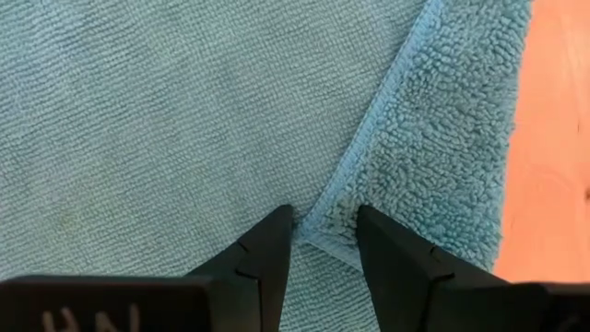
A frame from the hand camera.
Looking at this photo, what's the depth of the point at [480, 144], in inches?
3.9 in
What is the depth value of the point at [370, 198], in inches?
4.0 in
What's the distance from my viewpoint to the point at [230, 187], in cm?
10.0 cm
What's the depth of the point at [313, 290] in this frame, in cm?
10.6 cm
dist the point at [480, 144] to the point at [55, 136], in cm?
14.2 cm
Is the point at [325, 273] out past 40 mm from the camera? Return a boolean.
true
